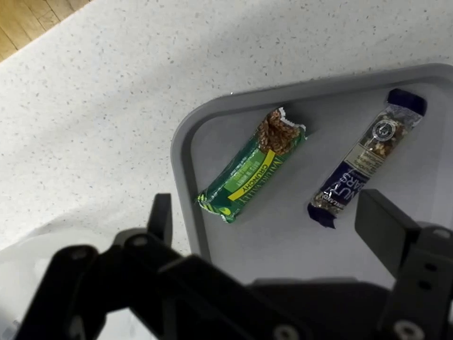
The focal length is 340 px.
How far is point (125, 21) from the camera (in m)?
0.31
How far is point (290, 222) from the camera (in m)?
0.40
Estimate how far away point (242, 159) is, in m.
0.34
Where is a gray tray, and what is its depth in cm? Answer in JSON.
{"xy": [275, 244], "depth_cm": 41.8}
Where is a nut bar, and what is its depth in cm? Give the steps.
Pixel: (395, 122)
Edge pixels: (320, 223), (413, 94)
Size in the image = sqrt((413 - 320)**2 + (223 - 94)**2) = 159 px
Actual size ~ 16.0 cm
Depth = focal length * actual size / size in the image = 340 * 16.0 / 159 = 34.2 cm
